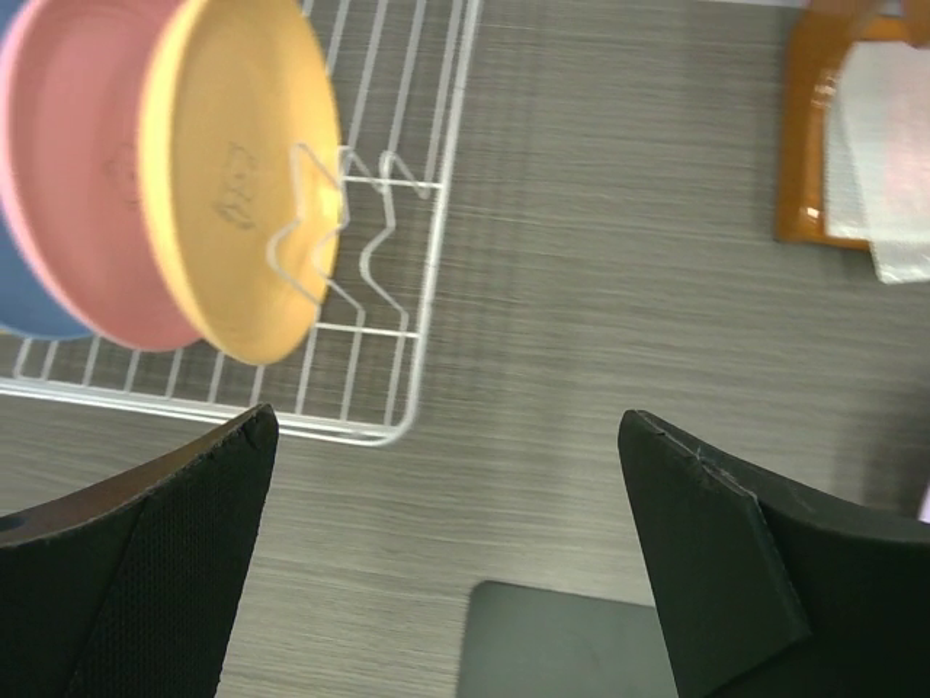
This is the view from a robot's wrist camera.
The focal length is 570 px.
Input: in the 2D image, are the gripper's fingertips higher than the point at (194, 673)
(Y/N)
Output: Y.
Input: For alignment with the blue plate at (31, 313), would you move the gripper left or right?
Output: Left.
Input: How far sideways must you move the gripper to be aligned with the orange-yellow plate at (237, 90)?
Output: 11 cm to the left.
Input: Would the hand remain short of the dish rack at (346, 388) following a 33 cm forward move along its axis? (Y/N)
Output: N.
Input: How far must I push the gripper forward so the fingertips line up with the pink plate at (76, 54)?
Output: Around 20 cm.
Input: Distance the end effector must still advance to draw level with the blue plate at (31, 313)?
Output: Around 13 cm.
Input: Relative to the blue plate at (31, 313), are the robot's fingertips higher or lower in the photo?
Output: Lower.
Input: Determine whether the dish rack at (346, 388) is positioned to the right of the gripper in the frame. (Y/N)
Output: N.
